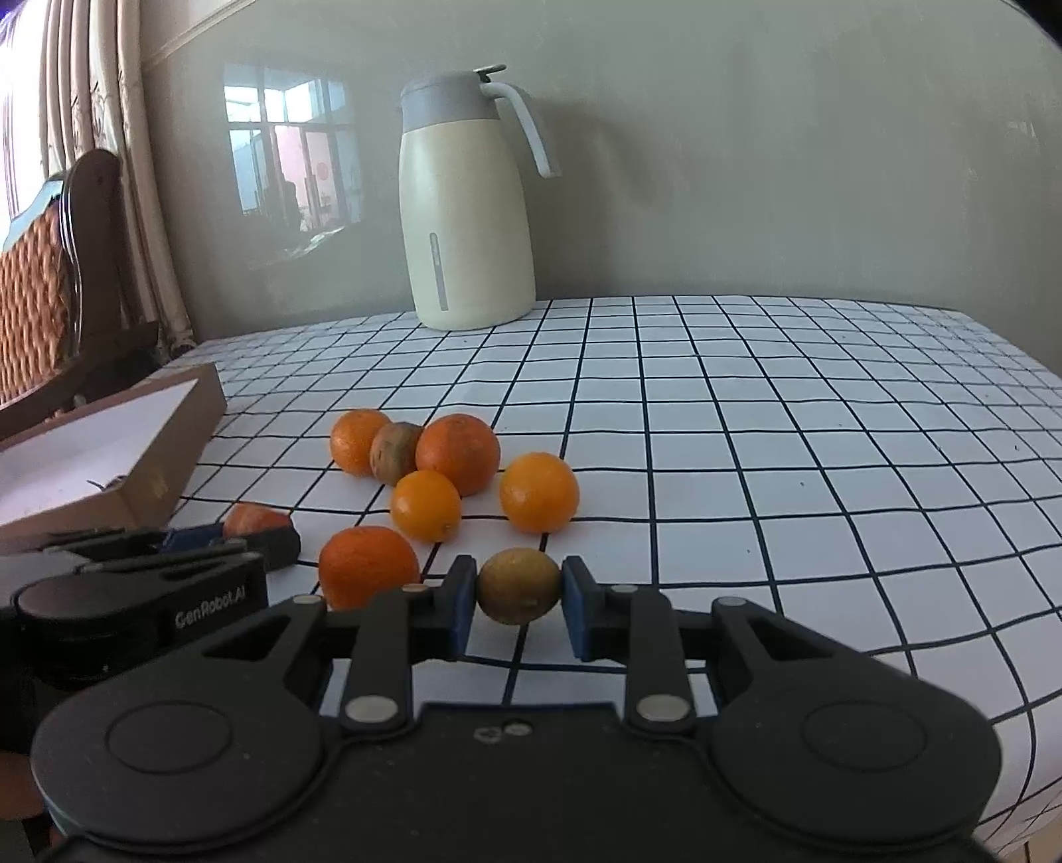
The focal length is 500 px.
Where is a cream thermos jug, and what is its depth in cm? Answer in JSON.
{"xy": [468, 198], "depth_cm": 42.9}
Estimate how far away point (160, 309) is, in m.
0.655
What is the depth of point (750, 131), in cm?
43.9
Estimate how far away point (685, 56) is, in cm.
40.9
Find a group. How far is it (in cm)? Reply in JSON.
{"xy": [358, 439], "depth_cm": 25.9}
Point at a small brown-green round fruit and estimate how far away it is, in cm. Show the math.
Pixel: (520, 585)
Edge pixels: (519, 547), (519, 626)
Size in pixels = 626 - 547 = 79 px
Real size ≈ 2.2 cm
Depth = focal length · real size / size in pixels = 500 · 2.2 / 79 = 13.9 cm
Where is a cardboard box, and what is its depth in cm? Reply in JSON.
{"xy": [112, 491], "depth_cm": 20.0}
